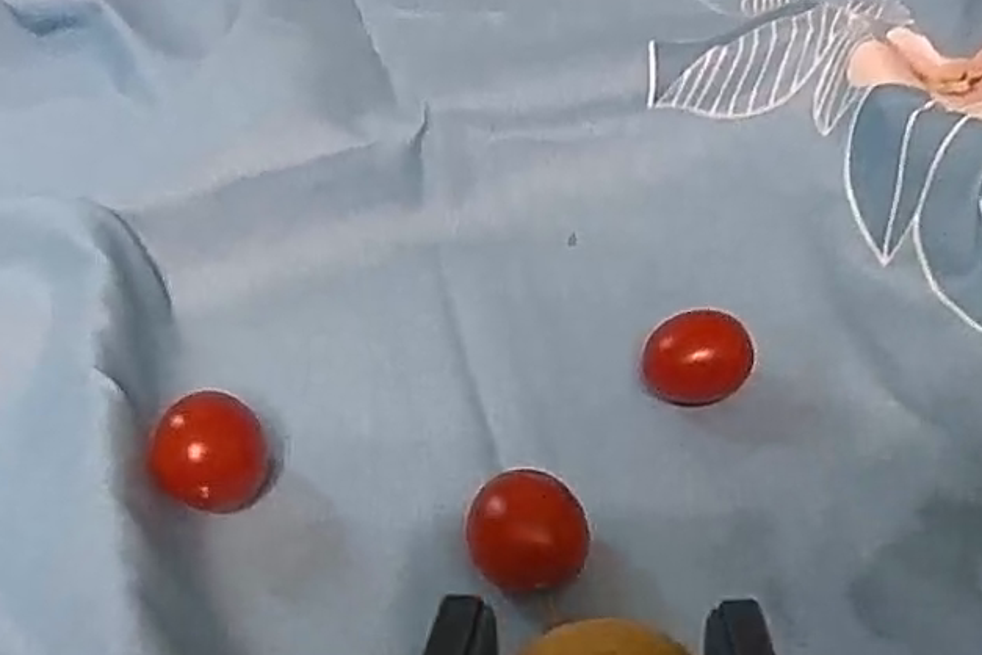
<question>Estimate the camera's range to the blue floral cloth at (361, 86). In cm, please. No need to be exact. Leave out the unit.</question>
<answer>32</answer>
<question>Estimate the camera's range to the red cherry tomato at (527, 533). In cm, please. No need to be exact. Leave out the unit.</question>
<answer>22</answer>
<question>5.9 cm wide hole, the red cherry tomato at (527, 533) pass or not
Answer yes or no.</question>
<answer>Yes.</answer>
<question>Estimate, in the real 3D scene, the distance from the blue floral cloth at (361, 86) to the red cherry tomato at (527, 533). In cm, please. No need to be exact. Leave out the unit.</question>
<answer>18</answer>
